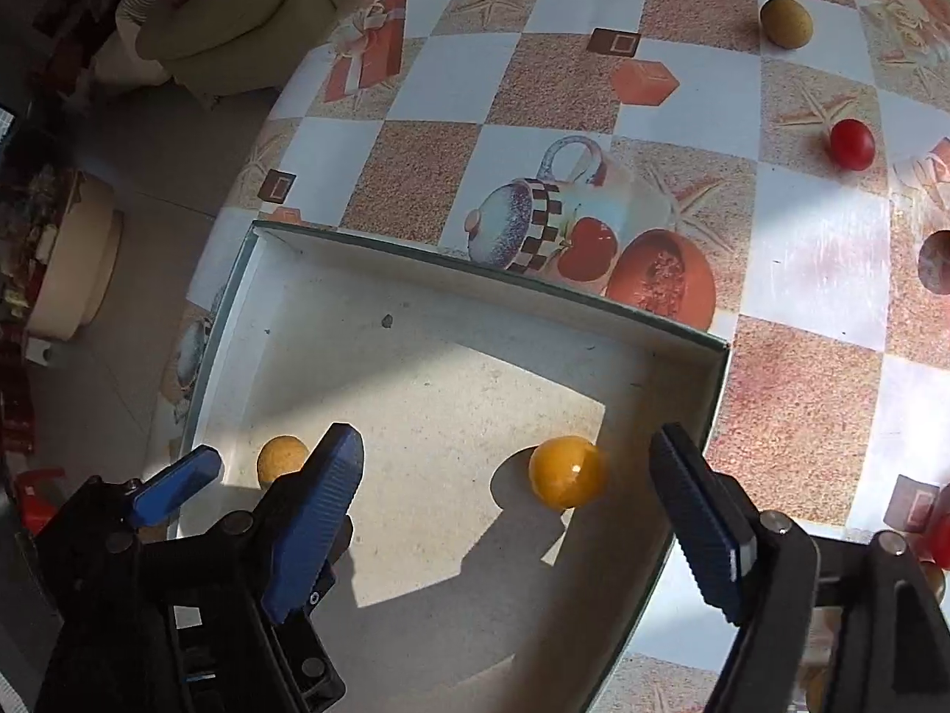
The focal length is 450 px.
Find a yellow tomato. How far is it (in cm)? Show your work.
Pixel: (566, 469)
Opposite edges: (529, 479), (606, 464)
Size in pixels = sqrt((606 - 529)^2 + (479 - 464)^2) = 78 px
Physical size ≈ 2.5 cm
Depth = focal length * physical size / size in pixels = 450 * 2.5 / 78 = 14.4 cm
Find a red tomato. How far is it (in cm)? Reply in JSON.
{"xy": [853, 146], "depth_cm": 13.2}
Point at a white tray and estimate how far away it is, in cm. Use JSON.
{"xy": [477, 615], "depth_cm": 14.7}
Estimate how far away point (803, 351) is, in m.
0.138
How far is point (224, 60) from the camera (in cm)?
96.3
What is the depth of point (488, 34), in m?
0.225
